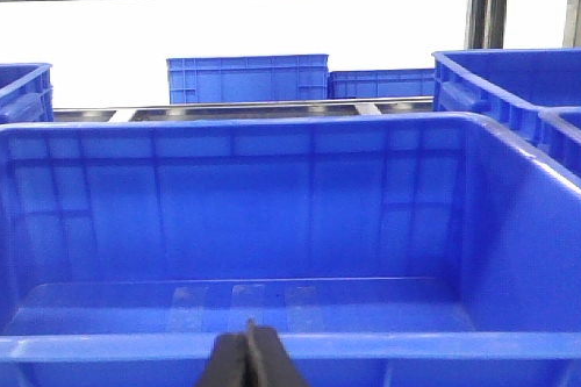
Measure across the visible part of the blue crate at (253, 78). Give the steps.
Actual span ≈ 42.2 cm
Opposite edges: (170, 81), (327, 77)
Apparent span = √((327 − 170)² + (81 − 77)²) = 157 px
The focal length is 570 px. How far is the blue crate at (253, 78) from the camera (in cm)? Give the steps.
Depth = focal length × actual span ÷ apparent span = 570 × 42.2 ÷ 157 = 153.2 cm
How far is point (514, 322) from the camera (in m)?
0.406
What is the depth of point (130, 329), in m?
0.494
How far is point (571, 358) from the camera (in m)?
0.207
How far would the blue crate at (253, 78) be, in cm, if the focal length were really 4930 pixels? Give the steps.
Depth = focal length × actual span ÷ apparent span = 4930 × 42.2 ÷ 157 = 1325.1 cm
